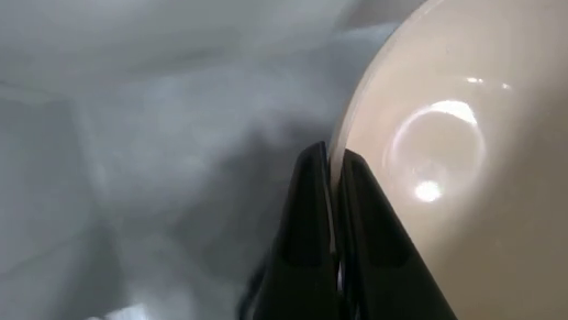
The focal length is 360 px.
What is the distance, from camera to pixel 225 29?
1.359 ft

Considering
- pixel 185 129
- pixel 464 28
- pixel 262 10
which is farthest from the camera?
pixel 185 129

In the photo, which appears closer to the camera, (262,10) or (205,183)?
(262,10)

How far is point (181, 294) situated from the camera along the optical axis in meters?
0.695

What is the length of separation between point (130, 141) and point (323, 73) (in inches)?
14.33

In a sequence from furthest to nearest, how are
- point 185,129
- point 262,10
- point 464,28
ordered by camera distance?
1. point 185,129
2. point 262,10
3. point 464,28

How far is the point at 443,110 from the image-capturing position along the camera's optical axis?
15.1cm

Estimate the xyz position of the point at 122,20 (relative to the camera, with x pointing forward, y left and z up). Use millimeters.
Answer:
(333, 144, 124)

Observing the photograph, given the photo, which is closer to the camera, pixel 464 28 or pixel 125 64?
pixel 464 28

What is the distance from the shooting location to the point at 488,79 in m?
0.145

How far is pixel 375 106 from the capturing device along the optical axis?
13.4 centimetres

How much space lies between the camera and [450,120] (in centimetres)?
15.2

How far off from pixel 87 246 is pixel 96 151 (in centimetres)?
16.4

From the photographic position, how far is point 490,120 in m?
0.152

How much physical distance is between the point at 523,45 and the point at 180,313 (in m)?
0.728

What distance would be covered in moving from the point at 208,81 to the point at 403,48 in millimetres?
560

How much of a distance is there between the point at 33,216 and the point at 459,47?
1.738 feet

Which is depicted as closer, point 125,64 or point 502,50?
point 502,50

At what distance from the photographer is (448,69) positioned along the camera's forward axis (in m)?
0.139

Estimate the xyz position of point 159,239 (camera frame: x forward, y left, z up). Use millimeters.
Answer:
(673, 230, -148)

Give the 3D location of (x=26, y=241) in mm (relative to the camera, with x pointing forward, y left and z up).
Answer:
(452, 317, -101)

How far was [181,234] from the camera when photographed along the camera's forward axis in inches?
26.61

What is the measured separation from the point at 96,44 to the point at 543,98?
1.274ft
